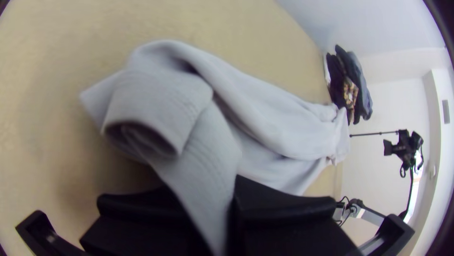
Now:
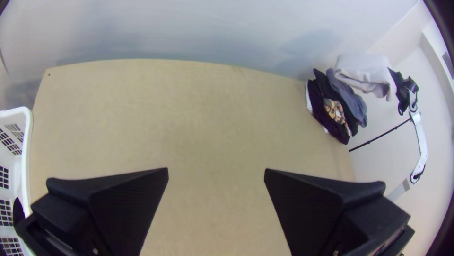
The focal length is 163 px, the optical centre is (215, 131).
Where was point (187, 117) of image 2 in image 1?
[229, 22]
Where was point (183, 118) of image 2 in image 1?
[224, 21]
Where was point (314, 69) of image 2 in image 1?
[337, 46]
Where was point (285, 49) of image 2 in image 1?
[316, 13]
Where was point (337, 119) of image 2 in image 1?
[348, 102]
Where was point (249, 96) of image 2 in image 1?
[289, 38]
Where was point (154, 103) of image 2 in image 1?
out of view
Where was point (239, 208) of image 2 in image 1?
hidden
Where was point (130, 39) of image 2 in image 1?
out of view
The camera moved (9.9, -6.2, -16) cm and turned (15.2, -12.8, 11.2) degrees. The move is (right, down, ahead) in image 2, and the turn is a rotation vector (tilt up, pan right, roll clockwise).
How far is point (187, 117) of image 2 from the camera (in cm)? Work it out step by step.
In image 1: (229, 22)
Lens distortion: too large to triangulate
Depth by eye ≈ 35.6 cm
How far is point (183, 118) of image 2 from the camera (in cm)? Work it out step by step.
In image 1: (224, 21)
Lens distortion: too large to triangulate
Depth by eye ≈ 35.1 cm
